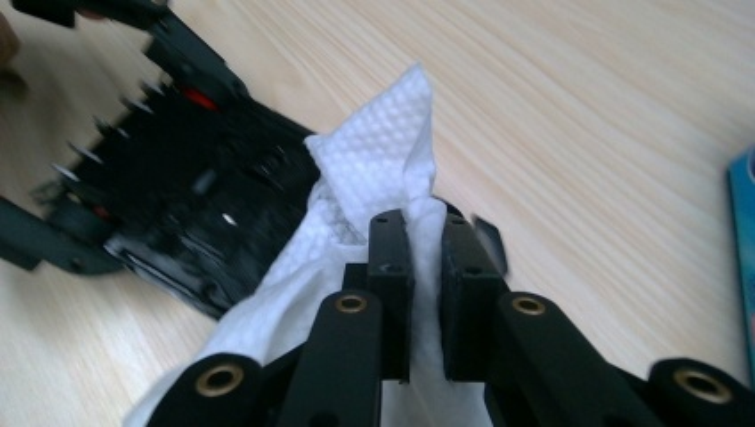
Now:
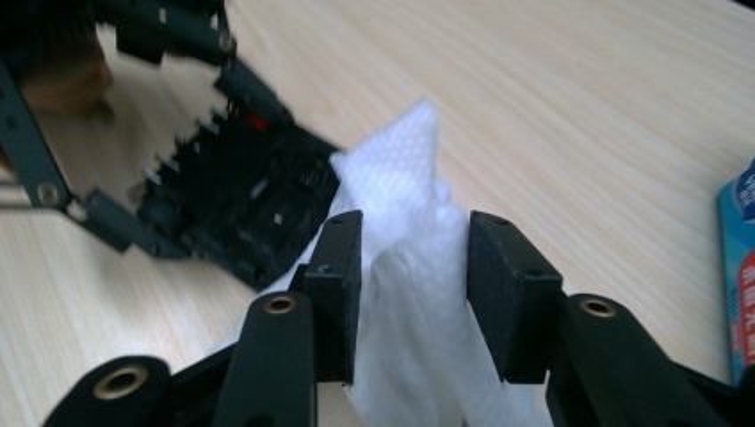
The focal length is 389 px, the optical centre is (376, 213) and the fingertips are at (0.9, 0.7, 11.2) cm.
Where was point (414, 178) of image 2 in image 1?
[408, 168]
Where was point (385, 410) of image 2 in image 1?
out of view
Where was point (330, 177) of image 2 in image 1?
[294, 165]
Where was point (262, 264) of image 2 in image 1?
[212, 276]
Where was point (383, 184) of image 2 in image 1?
[372, 176]
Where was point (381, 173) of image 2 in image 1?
[370, 162]
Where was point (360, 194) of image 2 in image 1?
[345, 190]
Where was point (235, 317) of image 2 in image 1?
[191, 339]
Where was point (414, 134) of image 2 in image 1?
[406, 112]
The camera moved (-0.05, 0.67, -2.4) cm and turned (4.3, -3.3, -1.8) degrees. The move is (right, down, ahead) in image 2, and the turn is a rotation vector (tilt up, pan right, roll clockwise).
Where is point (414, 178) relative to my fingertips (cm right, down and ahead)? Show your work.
In image 1: (408, 168)
Lens distortion: small
Corrected for the turn = (408, 168) rotated by (-4.3, 3.3, 1.8) degrees = (431, 199)
Parallax in y = 199 - 178 = 21 px
Pixels from centre = 199 - 213 = -14 px
Depth = (focal length * move down - pixels from centre * move ahead) / parallax = (389 * 0.67 - (-14) * (-2.4)) / 21 = (260.63 - 33.6) / 21 = 227.03 / 21 = 10.8 cm
Right of the camera = (x - centre x) * depth / focal length = (414 - 376) * 10.8 / 389 = 1.1 cm
Down from the camera = (y - centre y) * depth / focal length = (178 - 213) * 10.8 / 389 = -1.0 cm
From the fingertips = (right, down, depth) - fingertips = (1.1, -1.0, 10.8) - (0.9, 0.7, 11.2) = (0.2, -1.7, -0.4) cm
Would closing now pinch that exact spot? maybe
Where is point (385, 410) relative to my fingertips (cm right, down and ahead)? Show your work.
In image 1: out of view, so can't triangulate
Estimated depth: about 9.6 cm
Right of the camera = (x - centre x) * depth / focal length = (385 - 376) * 9.6 / 389 = 0.2 cm
Down from the camera = (y - centre y) * depth / focal length = (410 - 213) * 9.6 / 389 = 4.9 cm
From the fingertips = (right, down, depth) - fingertips = (0.2, 4.9, 9.6) - (0.9, 0.7, 11.2) = (-0.7, 4.2, -1.6) cm
Would closing now pinch that exact spot? no
